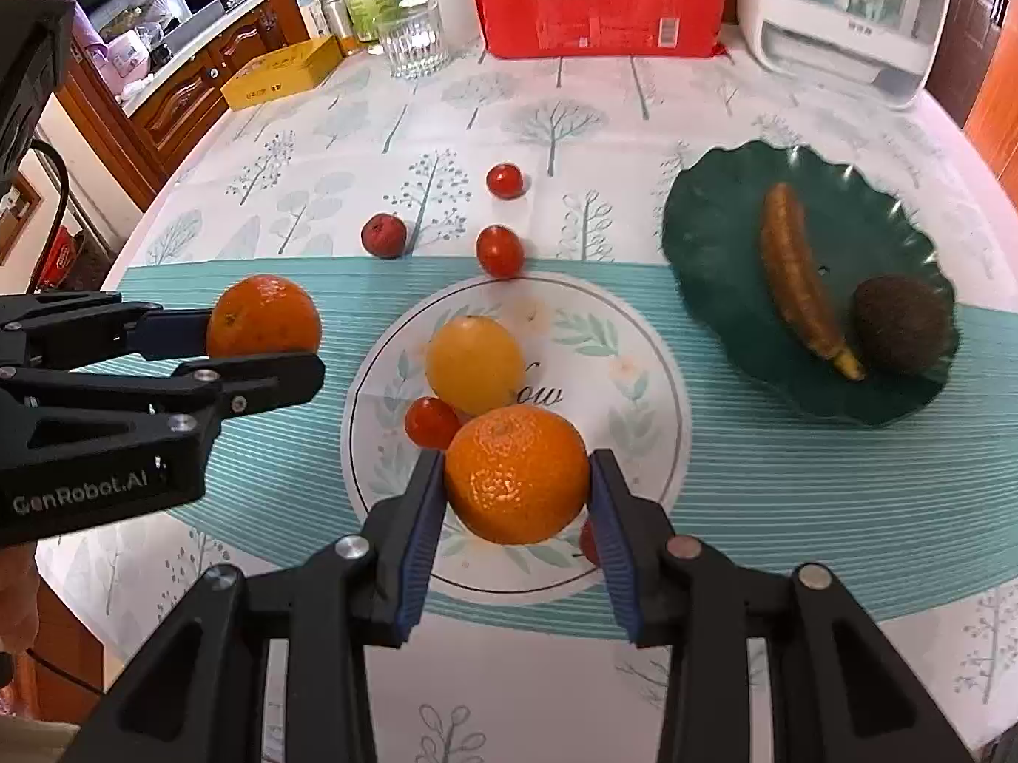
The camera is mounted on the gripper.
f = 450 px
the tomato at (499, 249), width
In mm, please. 29 mm.
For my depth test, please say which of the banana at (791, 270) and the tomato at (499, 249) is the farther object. The tomato.
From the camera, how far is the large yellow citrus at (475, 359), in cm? 22.4 cm.
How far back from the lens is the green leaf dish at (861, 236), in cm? 27.0 cm.
